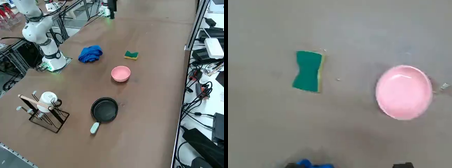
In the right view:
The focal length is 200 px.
Input: How long is the sponge near 308,71, as best you can tell, in centimeters? A rough figure will do. Just the number.
Output: 11
Input: How wide does the sponge near 308,71 measure, in centimeters? A rough figure will do. Just the number.
Output: 6
Input: The bowl near 404,92 width, in centimeters? A rough figure will do. Just the number.
Output: 14
